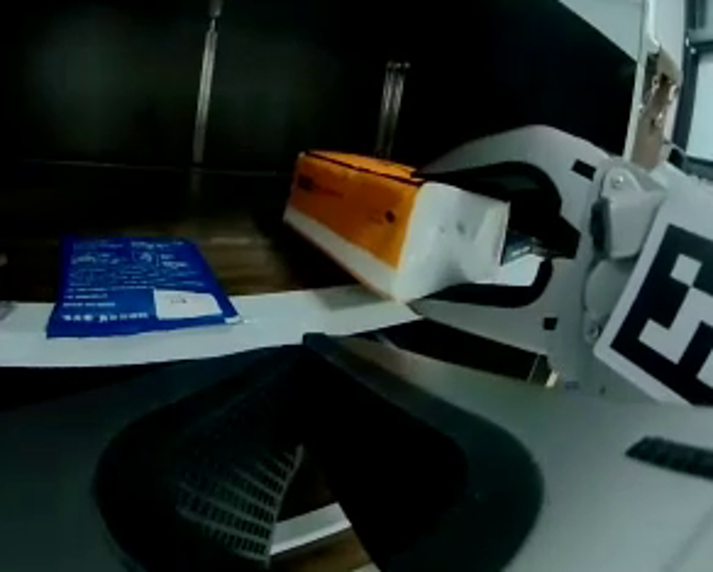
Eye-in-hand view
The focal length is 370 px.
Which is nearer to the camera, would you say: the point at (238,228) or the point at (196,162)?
The point at (238,228).
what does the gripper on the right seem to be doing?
gripping or handling a package
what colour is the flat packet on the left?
it's blue with some white on it.
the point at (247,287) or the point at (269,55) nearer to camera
The point at (247,287).
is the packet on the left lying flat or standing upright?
lying flat
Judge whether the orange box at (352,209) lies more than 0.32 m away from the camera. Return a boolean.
False
